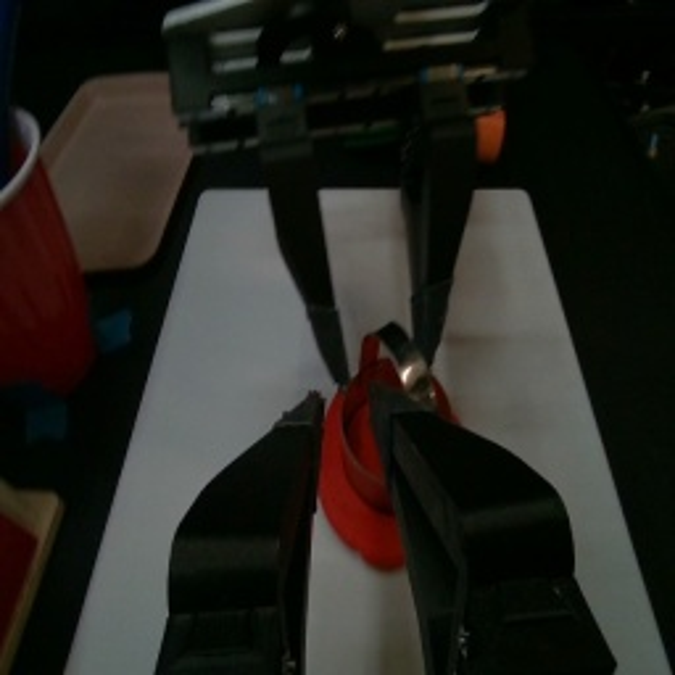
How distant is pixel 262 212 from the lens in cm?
35.1

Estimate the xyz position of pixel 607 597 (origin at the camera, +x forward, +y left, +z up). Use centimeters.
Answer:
(18.7, -12.4, -8.9)

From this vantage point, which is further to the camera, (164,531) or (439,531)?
(164,531)

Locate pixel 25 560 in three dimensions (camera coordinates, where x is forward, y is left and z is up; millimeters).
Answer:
(211, 162, -86)

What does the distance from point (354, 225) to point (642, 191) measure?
229 mm

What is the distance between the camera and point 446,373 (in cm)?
25.5

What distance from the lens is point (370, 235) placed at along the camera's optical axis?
0.324 meters

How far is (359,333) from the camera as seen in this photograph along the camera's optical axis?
277mm

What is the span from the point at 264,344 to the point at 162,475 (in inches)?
3.46

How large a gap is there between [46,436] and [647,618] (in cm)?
33.3

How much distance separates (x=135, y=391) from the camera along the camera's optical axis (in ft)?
0.881

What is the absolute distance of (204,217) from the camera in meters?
0.353

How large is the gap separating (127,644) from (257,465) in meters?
0.157

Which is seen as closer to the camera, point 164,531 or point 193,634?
point 193,634

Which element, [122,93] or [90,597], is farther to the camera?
[122,93]

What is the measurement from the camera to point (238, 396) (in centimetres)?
26.0

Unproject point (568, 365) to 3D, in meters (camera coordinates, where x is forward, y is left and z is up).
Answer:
(0.250, -0.141, -0.012)

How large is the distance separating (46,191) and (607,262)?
0.357 metres

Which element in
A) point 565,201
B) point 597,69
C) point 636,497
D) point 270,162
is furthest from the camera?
point 597,69

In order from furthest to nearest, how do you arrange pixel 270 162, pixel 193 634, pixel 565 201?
pixel 565 201 > pixel 270 162 > pixel 193 634

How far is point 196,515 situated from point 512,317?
0.803ft

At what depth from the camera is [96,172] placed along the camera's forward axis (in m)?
0.402

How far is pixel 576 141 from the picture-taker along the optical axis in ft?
1.198
